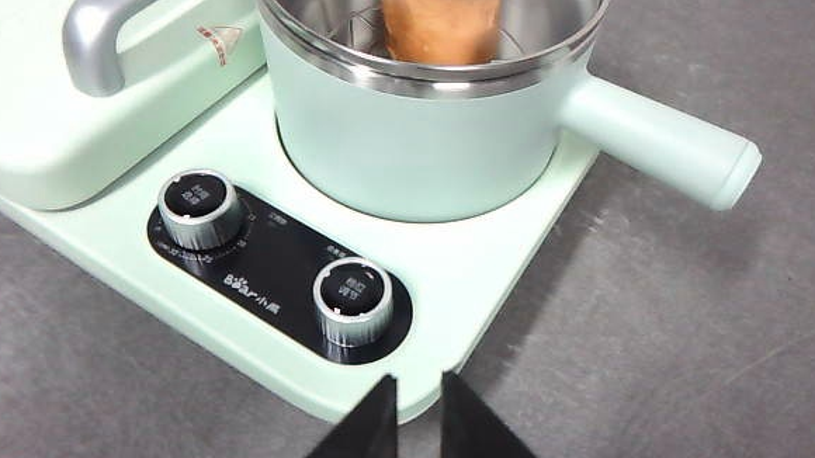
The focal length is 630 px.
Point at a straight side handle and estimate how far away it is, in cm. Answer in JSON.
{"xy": [659, 139], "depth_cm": 26.5}
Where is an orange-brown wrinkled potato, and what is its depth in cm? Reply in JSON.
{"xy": [441, 3], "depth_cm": 27.6}
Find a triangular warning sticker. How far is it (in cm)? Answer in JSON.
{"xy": [219, 41], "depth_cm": 33.0}
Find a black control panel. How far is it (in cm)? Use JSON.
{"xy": [277, 276], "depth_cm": 28.2}
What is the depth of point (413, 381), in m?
0.260
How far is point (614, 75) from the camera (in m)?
0.466
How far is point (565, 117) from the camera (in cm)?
28.1
